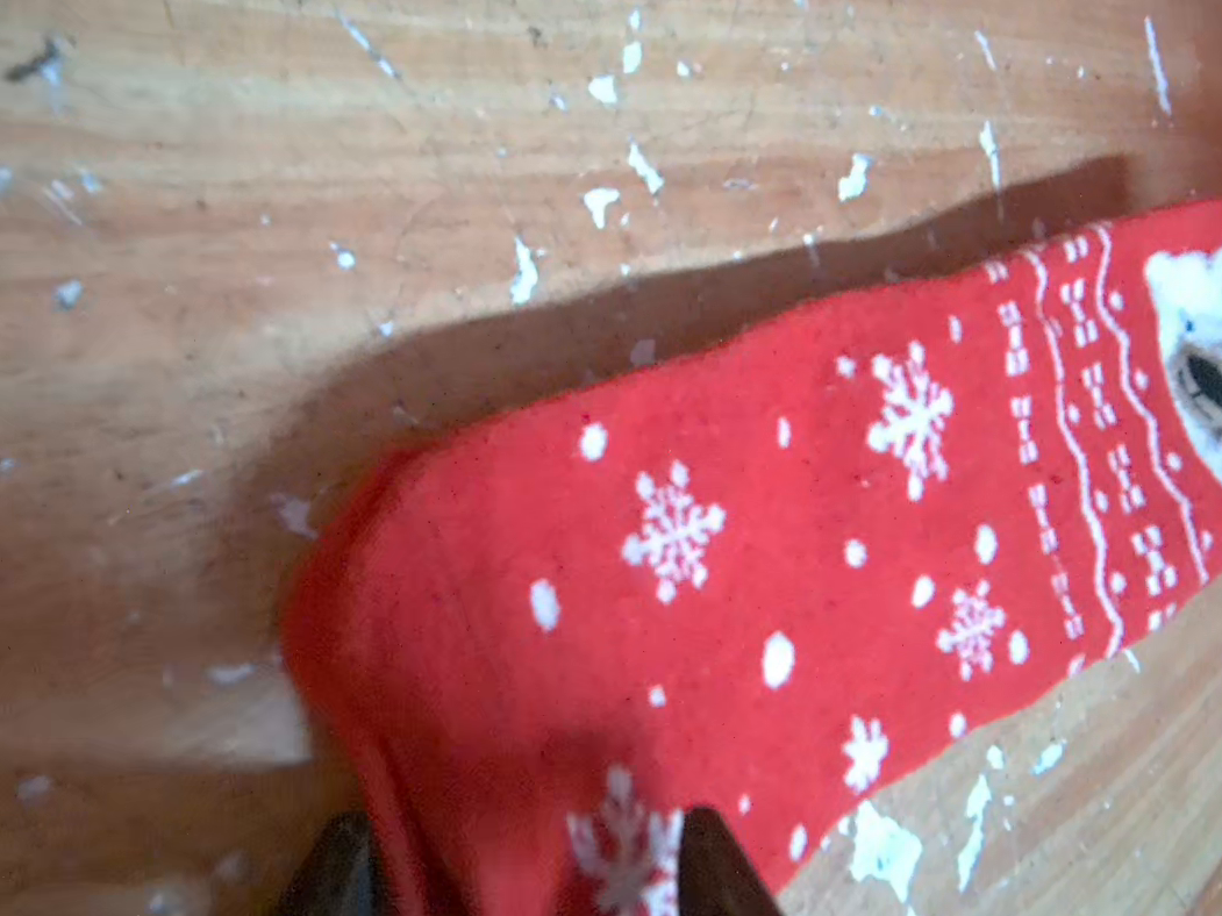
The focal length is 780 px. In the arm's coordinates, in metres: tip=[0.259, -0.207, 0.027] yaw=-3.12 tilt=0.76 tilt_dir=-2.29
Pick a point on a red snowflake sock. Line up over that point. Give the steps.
Red snowflake sock: at (765, 563)
Where the gripper would land: (512, 849)
Offset right in the picture ≈ 0.046 m
Offset up in the picture ≈ 0.029 m
Picture right, in the arm's axes = (cos(yaw), sin(yaw)) = (cos(-3.12), sin(-3.12)) = (-1.000, -0.022)
Picture up, in the arm's axes = (-sin(yaw), cos(yaw)) = (0.022, -1.000)
Move = offset right × picture right + offset up × picture up = 0.046 × (-1.000, -0.022) + 0.029 × (0.022, -1.000) = (-0.045, -0.030) m
New position = tip + move = (0.259, -0.207) + (-0.045, -0.030) = (0.214, -0.237) m
Length of the move = √((-0.045)² + (-0.030)²) = 0.054 m
Already lined up (within 0.02 m)? 0.054 ≥ 0.02, so no
